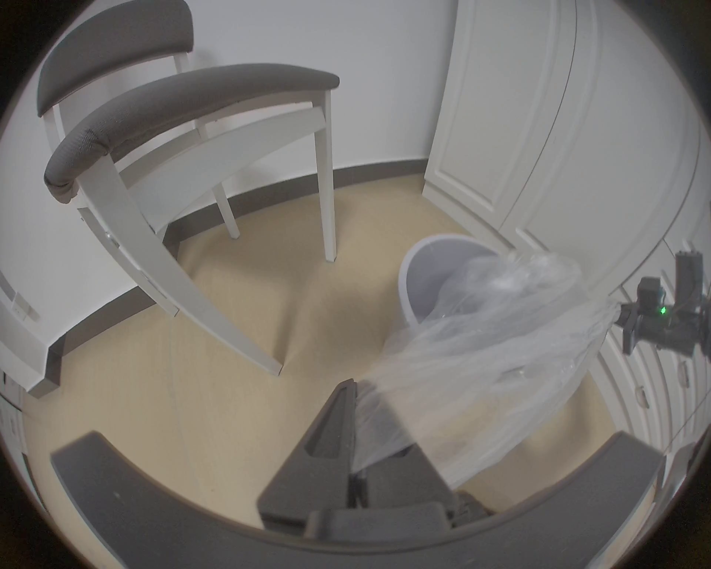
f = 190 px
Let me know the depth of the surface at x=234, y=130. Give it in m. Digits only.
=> 0.118
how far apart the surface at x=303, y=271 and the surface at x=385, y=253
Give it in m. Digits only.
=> 0.256
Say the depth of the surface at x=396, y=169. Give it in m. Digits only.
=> 0.890
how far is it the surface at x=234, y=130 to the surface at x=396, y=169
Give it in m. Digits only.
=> 0.959
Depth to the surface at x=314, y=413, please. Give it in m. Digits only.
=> 0.326
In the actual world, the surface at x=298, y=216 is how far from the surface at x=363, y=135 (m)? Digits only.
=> 0.449
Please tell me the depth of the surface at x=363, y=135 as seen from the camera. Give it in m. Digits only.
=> 0.674
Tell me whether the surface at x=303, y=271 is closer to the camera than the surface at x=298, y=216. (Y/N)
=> Y.
